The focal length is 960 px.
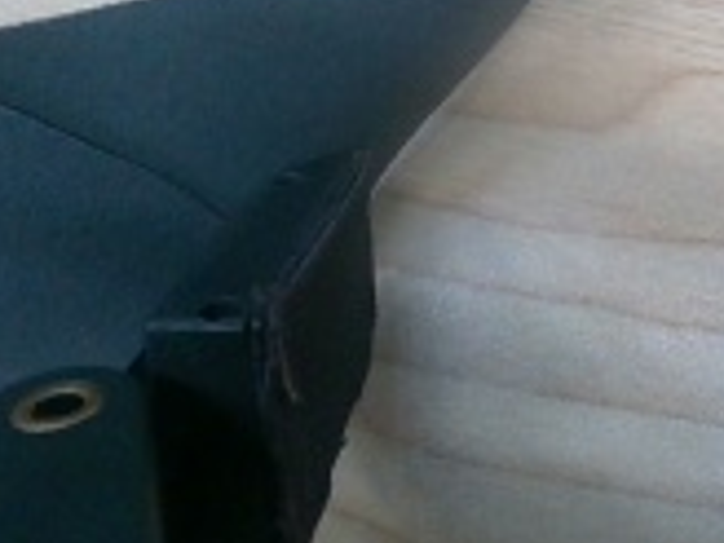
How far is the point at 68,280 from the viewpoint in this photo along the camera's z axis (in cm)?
9.3

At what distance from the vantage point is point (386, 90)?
0.310 ft

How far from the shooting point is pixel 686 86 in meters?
0.120

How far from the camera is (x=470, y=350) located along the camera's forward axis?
0.363 feet

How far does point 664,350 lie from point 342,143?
44mm

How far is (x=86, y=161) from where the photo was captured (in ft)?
0.286

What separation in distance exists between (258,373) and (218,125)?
0.030m

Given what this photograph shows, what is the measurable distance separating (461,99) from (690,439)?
0.171 feet

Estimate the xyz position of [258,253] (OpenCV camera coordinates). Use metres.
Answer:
(-0.008, -0.001, 0.076)

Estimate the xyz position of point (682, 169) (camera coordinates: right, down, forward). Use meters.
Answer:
(0.040, -0.013, 0.116)

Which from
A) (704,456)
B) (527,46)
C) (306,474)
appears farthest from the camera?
(527,46)

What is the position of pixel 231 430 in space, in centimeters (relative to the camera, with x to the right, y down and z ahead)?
(-0.8, 1.1, 6.9)

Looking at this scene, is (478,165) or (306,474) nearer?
(306,474)

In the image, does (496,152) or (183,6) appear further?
(496,152)

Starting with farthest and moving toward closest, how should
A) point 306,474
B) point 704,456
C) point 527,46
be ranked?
point 527,46 > point 704,456 > point 306,474

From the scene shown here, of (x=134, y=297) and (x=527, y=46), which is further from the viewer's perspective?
(x=527, y=46)

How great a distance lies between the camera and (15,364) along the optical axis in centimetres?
9.6

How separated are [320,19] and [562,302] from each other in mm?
45

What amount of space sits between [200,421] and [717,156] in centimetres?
7.6

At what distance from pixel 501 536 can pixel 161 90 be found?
0.183 feet

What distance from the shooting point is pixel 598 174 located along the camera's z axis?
117 mm

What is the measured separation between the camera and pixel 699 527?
98 mm

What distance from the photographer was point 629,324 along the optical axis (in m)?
0.109
